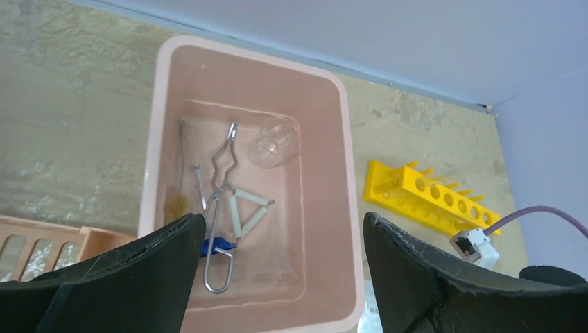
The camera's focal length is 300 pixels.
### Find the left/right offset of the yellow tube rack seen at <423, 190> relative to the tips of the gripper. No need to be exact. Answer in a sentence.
Compared with the fingertips, the yellow tube rack seen at <423, 190> sits off to the side by 8 in to the right.

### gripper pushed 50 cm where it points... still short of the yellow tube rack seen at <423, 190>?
no

